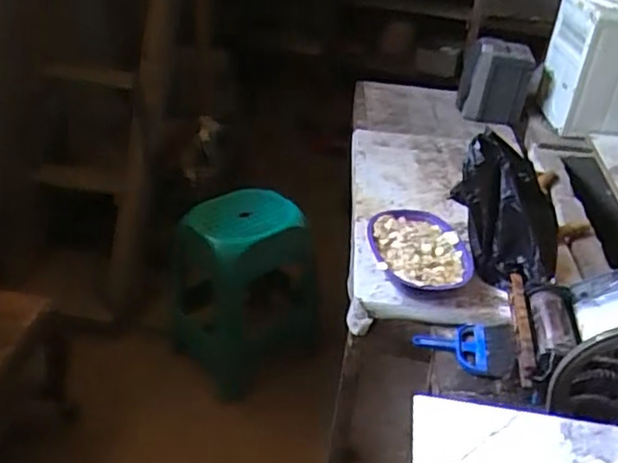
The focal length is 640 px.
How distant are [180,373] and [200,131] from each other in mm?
1264

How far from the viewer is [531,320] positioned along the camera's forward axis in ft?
3.420

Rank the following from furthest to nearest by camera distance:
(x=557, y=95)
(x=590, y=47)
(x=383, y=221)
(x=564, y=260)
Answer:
(x=557, y=95) > (x=590, y=47) > (x=564, y=260) > (x=383, y=221)

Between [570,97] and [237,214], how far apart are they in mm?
1302

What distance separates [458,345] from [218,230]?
73.1cm

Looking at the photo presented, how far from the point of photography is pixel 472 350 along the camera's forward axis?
50.61 inches

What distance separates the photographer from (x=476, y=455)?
2.643 feet

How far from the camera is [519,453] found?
80.5 centimetres

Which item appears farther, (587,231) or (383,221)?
(587,231)

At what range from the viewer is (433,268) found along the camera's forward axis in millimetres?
1469

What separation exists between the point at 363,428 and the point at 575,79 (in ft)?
4.538

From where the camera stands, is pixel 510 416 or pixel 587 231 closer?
pixel 510 416

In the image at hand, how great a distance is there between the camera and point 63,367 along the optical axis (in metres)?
1.790

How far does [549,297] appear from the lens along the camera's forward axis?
3.522 feet

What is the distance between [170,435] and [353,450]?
0.525m

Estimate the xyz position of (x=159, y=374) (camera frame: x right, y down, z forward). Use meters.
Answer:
(-0.446, 0.427, 1.914)

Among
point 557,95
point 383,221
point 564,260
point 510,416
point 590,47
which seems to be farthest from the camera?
point 557,95

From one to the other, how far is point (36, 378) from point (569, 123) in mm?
1913

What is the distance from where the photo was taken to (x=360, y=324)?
147.0 centimetres

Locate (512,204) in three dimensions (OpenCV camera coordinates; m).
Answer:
(0.474, -0.063, 1.491)

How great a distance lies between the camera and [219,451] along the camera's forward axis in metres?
1.840

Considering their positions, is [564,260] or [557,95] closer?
[564,260]

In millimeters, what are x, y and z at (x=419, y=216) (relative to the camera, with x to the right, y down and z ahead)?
(289, -40, 1678)
